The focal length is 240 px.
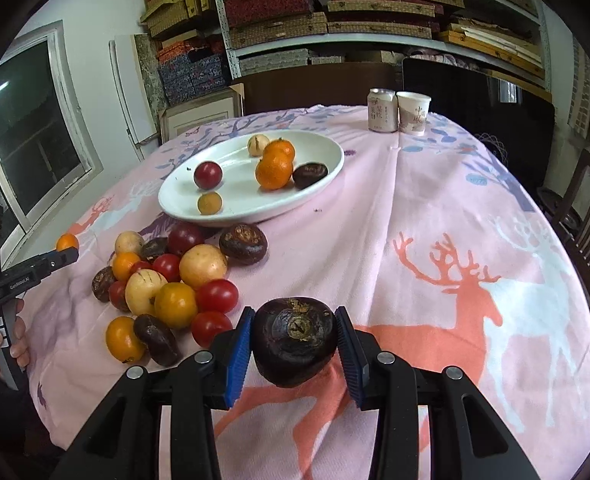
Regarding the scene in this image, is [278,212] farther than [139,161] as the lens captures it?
No

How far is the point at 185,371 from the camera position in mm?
62

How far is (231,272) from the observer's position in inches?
8.20

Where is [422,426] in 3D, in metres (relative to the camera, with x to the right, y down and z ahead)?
(0.073, 0.104, 0.087)

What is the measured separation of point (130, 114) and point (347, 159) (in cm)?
155.4

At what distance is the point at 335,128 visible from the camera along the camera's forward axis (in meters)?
0.475

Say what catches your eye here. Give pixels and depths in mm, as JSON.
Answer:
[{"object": "paper cup", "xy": [412, 113], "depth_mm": 378}, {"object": "can", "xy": [381, 110], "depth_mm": 403}, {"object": "dark purple-brown fruit", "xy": [294, 340], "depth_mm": 98}, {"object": "white oval plate", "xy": [313, 191], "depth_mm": 232}]

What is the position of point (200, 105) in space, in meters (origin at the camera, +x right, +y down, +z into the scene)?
(-0.578, -0.841, 1.206)

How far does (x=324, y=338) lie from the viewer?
100 millimetres

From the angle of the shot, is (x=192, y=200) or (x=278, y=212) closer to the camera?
(x=278, y=212)

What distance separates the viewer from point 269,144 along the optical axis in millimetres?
318

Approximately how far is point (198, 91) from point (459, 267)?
170.7cm

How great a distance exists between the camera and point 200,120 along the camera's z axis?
1251mm

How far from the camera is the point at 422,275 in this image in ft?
0.565

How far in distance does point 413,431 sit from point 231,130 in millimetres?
684

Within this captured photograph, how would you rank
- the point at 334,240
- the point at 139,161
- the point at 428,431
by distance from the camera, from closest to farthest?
the point at 428,431, the point at 334,240, the point at 139,161

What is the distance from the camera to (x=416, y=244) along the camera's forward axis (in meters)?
0.197

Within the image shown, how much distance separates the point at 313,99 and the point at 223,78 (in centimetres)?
61.1
